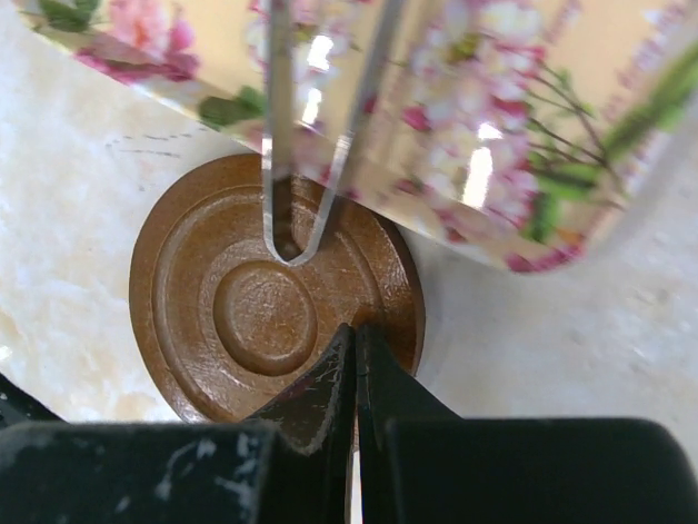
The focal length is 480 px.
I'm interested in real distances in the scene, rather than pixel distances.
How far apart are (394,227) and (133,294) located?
0.10 m

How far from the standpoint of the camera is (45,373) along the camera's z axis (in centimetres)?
22.3

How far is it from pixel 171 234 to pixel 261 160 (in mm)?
46

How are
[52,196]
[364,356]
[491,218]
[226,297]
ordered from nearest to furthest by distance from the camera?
1. [364,356]
2. [491,218]
3. [226,297]
4. [52,196]

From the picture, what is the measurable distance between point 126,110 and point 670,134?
0.18 m

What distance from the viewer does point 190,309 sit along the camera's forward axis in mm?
168

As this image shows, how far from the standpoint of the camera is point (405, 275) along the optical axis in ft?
0.47

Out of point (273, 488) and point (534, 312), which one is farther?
point (534, 312)

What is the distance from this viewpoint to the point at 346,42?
0.476ft

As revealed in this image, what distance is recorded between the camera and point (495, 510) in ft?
0.10

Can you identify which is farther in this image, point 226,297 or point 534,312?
point 226,297

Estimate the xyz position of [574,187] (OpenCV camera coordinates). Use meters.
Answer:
(0.062, -0.020, 0.129)

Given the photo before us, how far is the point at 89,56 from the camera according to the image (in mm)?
165

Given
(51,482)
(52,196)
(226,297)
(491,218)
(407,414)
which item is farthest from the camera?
(52,196)

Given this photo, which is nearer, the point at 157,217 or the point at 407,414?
the point at 407,414

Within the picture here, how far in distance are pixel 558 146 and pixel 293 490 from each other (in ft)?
0.39

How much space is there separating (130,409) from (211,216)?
0.338 ft

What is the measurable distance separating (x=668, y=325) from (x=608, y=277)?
0.02 metres

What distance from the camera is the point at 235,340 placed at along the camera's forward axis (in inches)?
6.47

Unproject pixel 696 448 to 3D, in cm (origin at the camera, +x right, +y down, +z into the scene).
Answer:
(10.0, 5.4, 13.1)

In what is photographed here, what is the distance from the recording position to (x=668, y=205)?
0.408 feet

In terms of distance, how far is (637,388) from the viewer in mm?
134

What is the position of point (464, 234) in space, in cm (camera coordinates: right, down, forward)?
(3.2, -0.8, 13.2)
